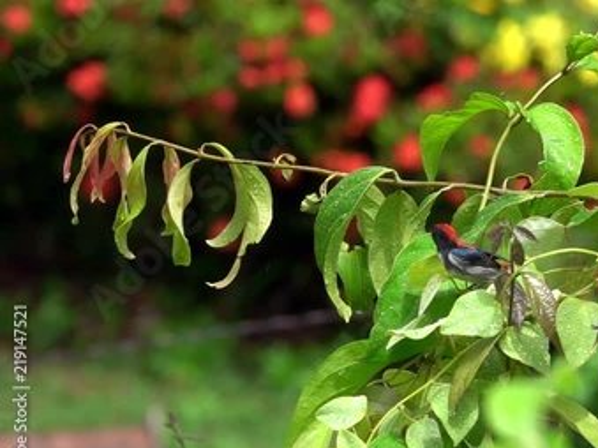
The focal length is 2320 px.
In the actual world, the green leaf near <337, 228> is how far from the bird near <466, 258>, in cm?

22.1 cm.

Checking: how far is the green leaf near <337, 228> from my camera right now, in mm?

2429 mm.

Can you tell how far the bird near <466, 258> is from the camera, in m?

2.255 m.

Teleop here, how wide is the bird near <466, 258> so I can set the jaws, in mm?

33 mm.

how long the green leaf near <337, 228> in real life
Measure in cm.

14.3 cm.

